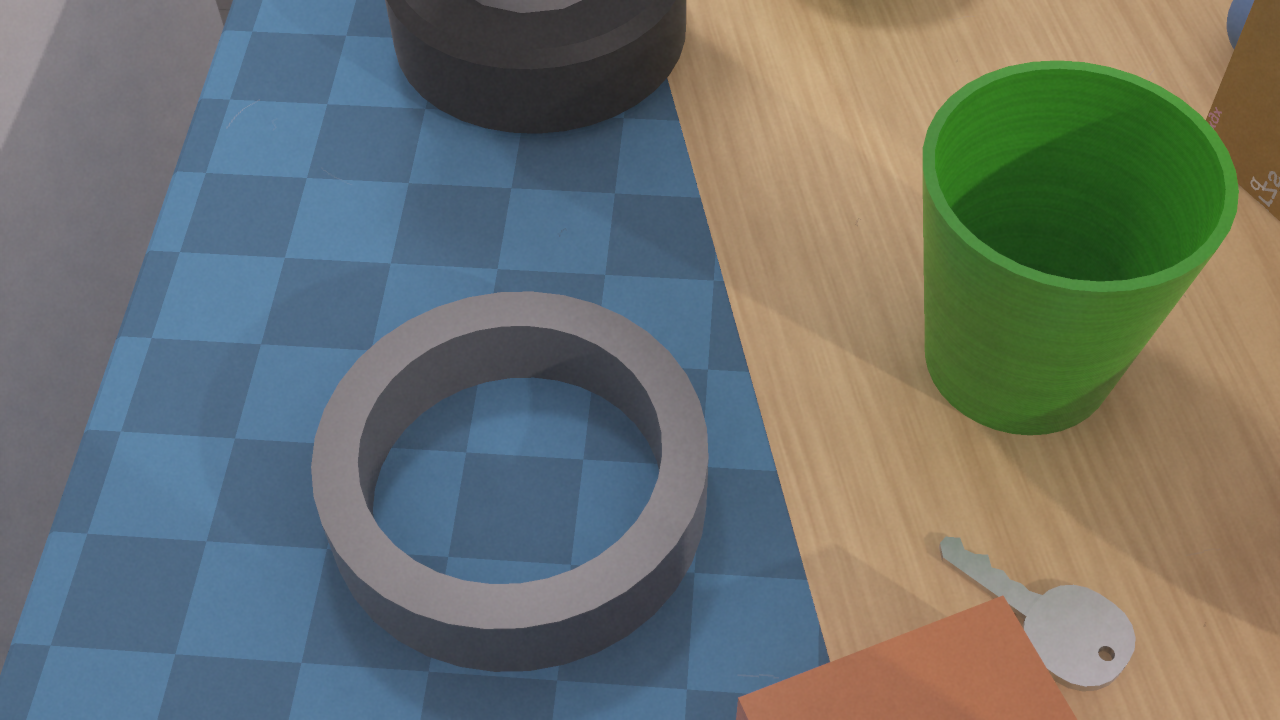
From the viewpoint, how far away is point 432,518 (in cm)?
39.7

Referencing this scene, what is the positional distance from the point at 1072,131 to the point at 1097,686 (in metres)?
0.140

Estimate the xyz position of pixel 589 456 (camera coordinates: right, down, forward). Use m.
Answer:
(-0.013, 0.026, 0.407)

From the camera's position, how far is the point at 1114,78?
37.9 centimetres

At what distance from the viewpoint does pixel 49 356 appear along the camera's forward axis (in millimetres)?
599

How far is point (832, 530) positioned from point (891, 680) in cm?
5.8

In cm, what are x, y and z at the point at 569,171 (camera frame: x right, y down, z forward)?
(-2.2, -5.8, 46.7)

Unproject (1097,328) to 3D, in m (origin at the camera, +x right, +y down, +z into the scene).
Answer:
(0.107, -0.007, 0.356)

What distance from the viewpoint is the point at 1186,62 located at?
0.490m

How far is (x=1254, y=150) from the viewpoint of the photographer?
17.58 inches

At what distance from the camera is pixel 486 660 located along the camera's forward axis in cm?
36.7

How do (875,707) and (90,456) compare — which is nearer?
(875,707)

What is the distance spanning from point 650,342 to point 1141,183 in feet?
0.435

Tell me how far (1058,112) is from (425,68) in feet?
0.625

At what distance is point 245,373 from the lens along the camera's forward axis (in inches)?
16.73

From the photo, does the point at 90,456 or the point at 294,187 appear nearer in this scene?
the point at 90,456

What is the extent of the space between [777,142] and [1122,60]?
118mm

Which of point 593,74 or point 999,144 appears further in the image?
point 593,74

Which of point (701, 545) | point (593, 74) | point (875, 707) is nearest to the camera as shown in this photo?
point (875, 707)

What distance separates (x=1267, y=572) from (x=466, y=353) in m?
0.213

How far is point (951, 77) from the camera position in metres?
0.488

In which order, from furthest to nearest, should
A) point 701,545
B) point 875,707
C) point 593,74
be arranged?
1. point 593,74
2. point 701,545
3. point 875,707

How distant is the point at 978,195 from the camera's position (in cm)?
40.5
